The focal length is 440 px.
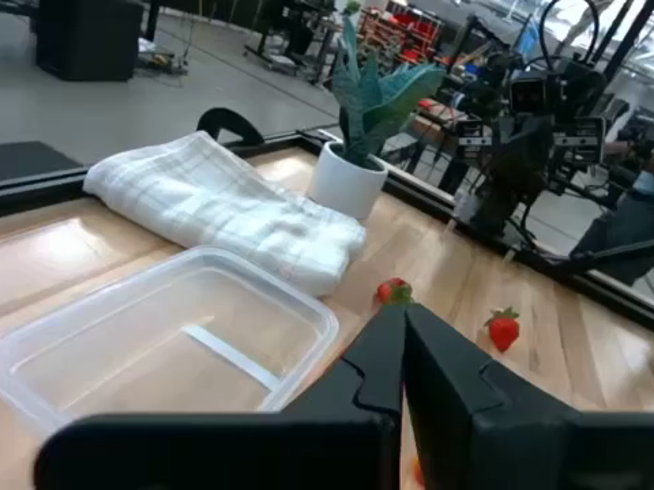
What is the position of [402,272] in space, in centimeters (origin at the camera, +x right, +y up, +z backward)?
(9.3, -3.4, -53.3)

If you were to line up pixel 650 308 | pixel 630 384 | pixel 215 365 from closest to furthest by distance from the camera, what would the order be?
pixel 215 365
pixel 630 384
pixel 650 308

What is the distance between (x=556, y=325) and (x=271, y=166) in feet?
1.516

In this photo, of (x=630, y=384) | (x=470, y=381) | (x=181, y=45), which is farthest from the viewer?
(x=181, y=45)

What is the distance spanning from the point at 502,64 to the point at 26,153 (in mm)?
2154

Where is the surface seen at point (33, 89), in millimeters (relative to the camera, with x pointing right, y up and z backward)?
(-1794, 959, -2882)

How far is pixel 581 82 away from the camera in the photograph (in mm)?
549

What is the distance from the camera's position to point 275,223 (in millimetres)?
457

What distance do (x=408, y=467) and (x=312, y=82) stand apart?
574.9 cm

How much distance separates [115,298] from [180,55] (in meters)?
5.019

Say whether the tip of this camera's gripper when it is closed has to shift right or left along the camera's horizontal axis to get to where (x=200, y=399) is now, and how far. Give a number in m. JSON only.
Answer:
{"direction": "left", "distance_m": 0.100}

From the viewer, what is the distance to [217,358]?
320mm

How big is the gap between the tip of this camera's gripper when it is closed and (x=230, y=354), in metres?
0.245

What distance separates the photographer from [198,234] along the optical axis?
1.338ft

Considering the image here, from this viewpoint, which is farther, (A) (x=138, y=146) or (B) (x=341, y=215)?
(A) (x=138, y=146)

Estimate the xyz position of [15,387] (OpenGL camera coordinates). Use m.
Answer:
(-0.169, -0.078, -0.256)

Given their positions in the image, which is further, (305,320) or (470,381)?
(305,320)

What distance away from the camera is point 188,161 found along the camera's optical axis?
49.1cm

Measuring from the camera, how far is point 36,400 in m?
0.251

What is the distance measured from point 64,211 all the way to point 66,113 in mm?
2769

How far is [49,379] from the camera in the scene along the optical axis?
266mm

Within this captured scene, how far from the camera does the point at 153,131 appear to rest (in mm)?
2972

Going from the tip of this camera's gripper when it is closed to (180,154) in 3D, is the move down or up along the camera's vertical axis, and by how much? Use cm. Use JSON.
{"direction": "up", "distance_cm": 11.7}

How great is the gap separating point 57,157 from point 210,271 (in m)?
2.225

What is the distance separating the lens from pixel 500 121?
0.552 meters

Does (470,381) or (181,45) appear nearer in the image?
(470,381)

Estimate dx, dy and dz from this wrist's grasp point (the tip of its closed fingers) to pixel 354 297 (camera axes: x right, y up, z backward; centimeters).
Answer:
(0.9, -3.4, -34.3)
